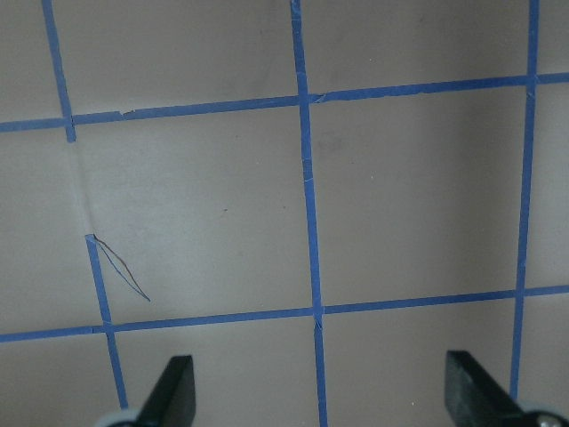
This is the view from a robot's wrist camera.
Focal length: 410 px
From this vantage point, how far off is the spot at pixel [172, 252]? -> 0.464 meters.
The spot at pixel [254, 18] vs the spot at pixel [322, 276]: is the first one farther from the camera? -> No.
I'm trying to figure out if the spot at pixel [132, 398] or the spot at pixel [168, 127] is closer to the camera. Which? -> The spot at pixel [168, 127].
